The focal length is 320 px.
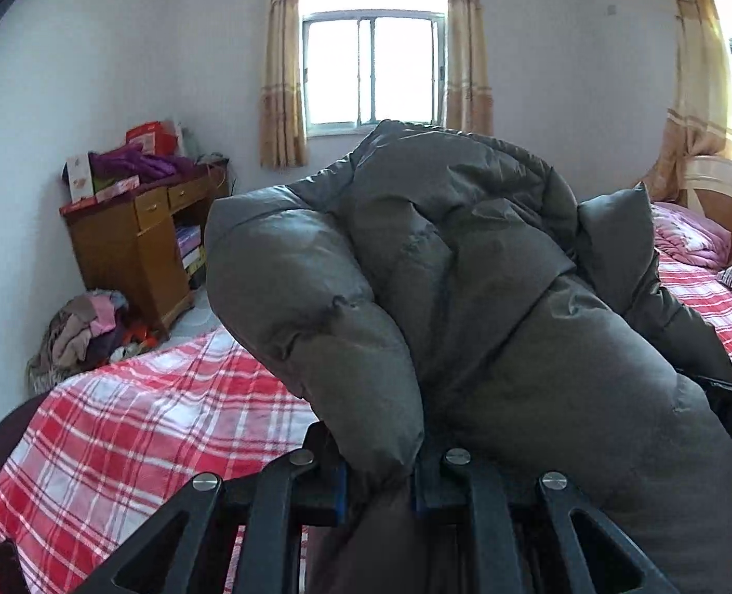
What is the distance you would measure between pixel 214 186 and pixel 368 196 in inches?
82.94

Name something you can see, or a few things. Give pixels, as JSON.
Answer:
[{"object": "grey padded jacket", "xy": [477, 292]}]

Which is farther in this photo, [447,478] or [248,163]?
[248,163]

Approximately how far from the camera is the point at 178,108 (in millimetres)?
1744

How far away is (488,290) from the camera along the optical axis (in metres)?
0.099

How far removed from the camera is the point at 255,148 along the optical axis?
1.920 metres

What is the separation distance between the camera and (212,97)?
174.2 centimetres

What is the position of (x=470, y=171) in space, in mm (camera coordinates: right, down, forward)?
(46, -56, 128)

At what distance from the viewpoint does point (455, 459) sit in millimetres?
71

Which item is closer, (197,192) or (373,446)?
(373,446)

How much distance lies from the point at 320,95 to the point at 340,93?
0.137 metres

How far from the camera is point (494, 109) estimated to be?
5.687ft

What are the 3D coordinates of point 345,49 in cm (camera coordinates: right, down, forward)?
(-15.3, -167.1, 168.6)

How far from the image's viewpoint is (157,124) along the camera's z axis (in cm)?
144.2

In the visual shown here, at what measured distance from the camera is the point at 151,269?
4.024 feet

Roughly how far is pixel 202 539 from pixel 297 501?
0.081 feet

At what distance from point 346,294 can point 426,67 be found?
229.1cm

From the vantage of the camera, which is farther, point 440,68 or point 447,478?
point 440,68
